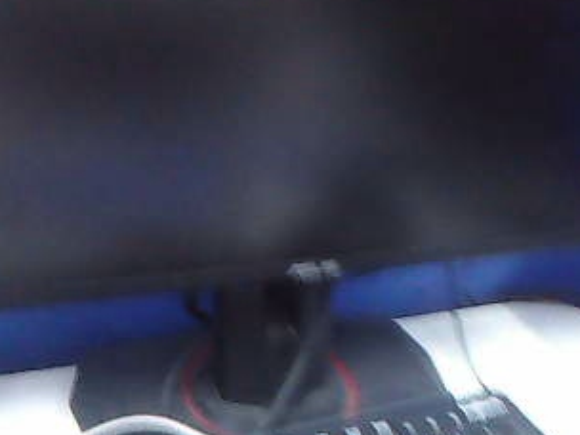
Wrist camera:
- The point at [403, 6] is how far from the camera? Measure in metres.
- about 0.454m
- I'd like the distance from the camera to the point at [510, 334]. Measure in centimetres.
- about 70.9cm
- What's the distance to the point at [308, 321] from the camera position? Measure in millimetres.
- about 561mm
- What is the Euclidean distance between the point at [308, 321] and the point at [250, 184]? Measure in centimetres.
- about 12.9cm
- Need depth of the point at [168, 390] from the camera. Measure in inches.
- about 23.5in
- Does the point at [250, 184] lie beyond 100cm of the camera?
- no
